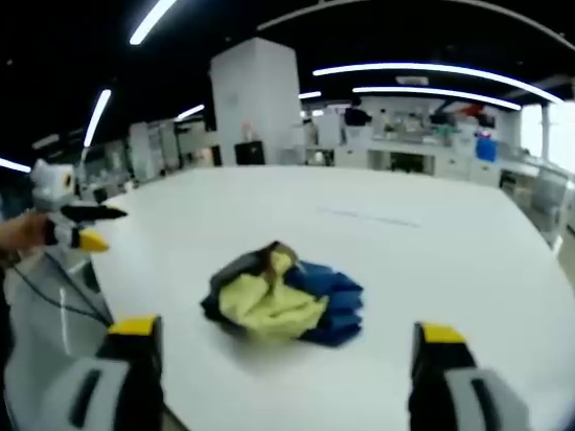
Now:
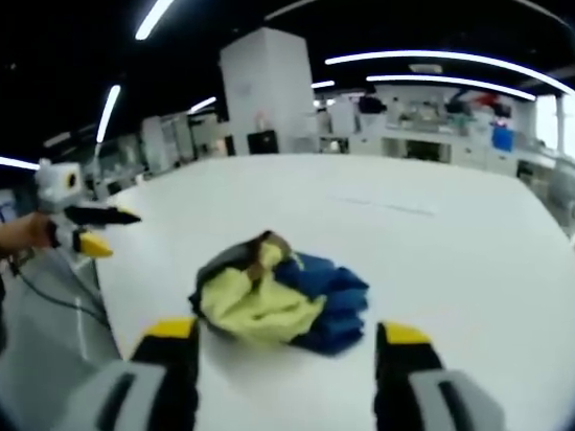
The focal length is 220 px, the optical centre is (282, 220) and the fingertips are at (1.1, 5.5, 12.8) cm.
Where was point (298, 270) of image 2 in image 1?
[302, 276]
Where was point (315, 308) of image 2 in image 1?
[320, 306]
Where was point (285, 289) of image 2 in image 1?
[295, 291]
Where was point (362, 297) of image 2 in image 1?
[357, 298]
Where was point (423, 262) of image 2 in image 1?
[410, 267]
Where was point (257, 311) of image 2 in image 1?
[273, 310]
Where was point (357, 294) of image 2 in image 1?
[352, 295]
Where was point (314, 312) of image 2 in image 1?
[319, 310]
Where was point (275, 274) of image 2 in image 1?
[284, 279]
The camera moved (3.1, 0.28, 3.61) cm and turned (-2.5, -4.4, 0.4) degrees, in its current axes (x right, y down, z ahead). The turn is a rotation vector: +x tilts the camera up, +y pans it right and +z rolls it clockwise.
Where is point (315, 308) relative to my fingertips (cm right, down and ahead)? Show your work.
Same point in image 1: (320, 306)
Lens distortion: too large to triangulate
Depth ≈ 20.0 cm
Right of the camera ≈ 3.2 cm
Down from the camera ≈ 8.5 cm
Offset = (right, down, depth) − fingertips = (3.2, 8.5, 20.0) − (1.1, 5.5, 12.8) = (2.1, 3.0, 7.2) cm
Between the fingers? no
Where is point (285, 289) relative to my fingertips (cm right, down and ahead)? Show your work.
Same point in image 1: (295, 291)
Lens distortion: small
Corrected for the turn = (295, 291) rotated by (2.5, 4.4, -0.4) degrees = (312, 281)
Parallax in x = 312 − 285 = 27 px
Pixels from centre = 312 − 282 = 30 px
Depth = (focal length × move right − pixels from centre × move ahead) ÷ parallax = (220 × 3.1 − 30 × 3.61) ÷ 27 = (682 − 108.3) ÷ 27 = 573.7 ÷ 27 = 21.2 cm
Right of the camera ≈ 0.3 cm
Down from the camera ≈ 6.9 cm
Offset = (right, down, depth) − fingertips = (0.3, 6.9, 21.2) − (1.1, 5.5, 12.8) = (-0.8, 1.4, 8.4) cm
Between the fingers? no
